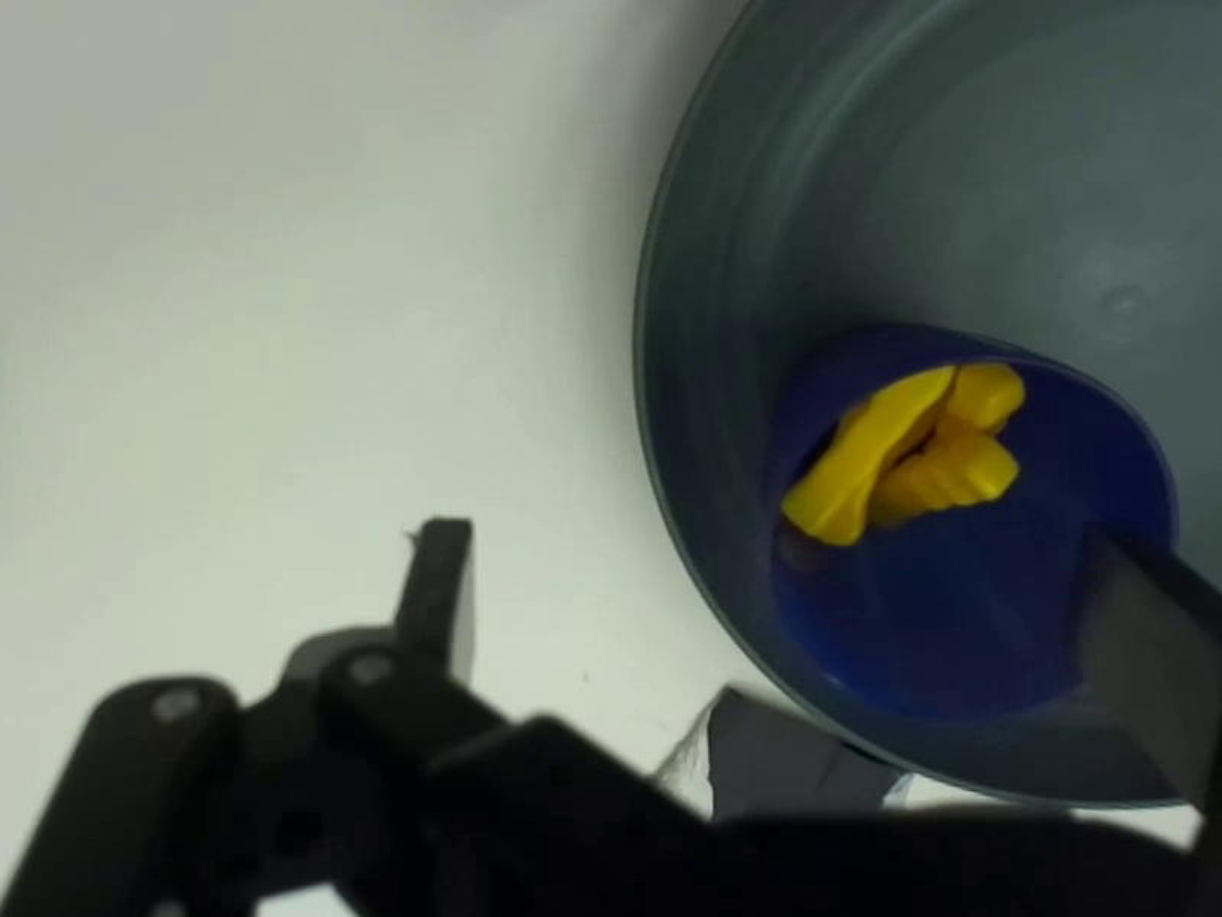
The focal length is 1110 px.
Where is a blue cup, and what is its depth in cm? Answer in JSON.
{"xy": [930, 611], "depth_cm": 24.5}
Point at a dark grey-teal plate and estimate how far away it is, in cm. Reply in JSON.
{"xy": [1104, 122], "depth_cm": 26.7}
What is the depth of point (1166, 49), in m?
0.262
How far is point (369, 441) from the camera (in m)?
0.297
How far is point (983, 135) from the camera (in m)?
0.268
